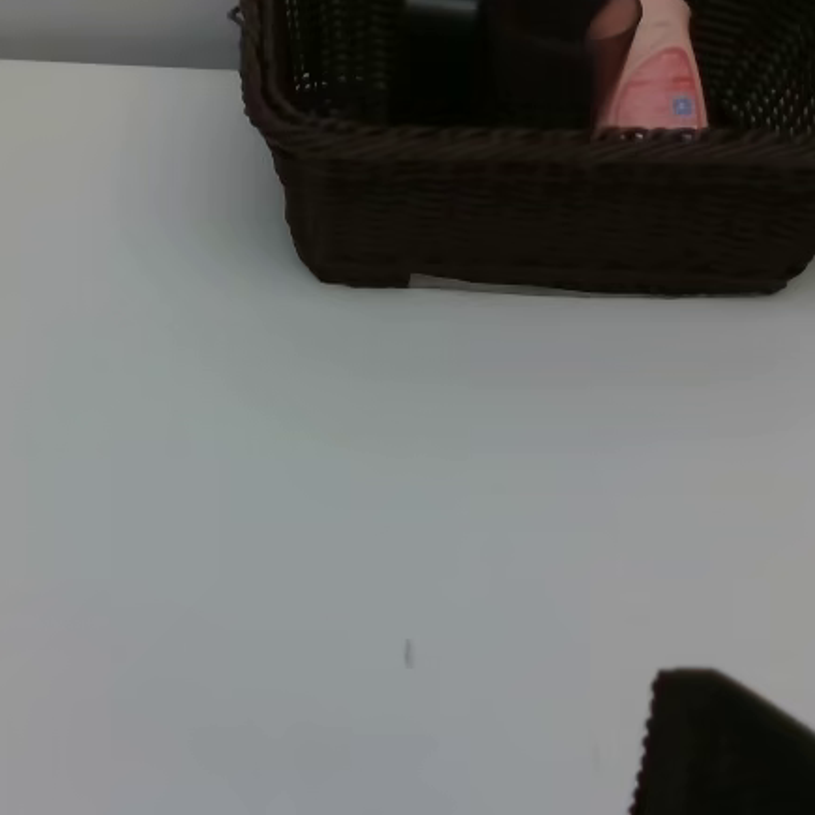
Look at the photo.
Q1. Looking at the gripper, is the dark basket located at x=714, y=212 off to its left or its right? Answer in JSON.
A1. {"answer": "right"}

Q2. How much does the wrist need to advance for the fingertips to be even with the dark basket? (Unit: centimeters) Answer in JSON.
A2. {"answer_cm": 38.2}

